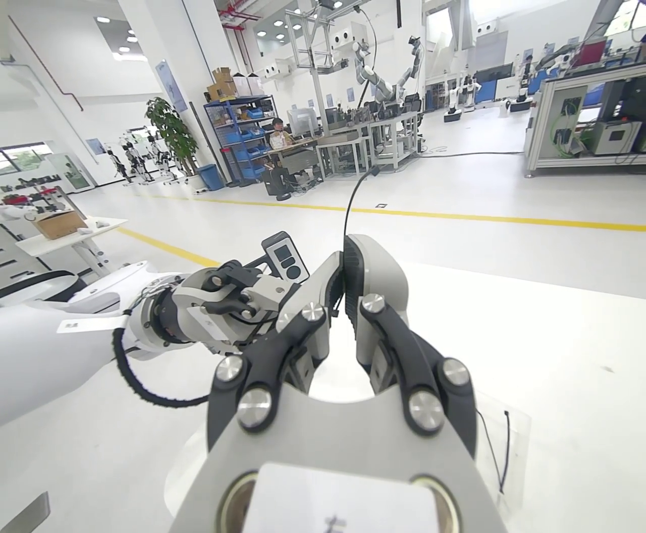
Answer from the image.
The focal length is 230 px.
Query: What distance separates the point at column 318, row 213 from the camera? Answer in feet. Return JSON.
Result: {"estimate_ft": 9.6}
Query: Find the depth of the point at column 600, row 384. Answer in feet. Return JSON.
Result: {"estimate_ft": 1.0}
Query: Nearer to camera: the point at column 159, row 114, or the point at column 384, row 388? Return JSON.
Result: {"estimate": "point at column 384, row 388"}
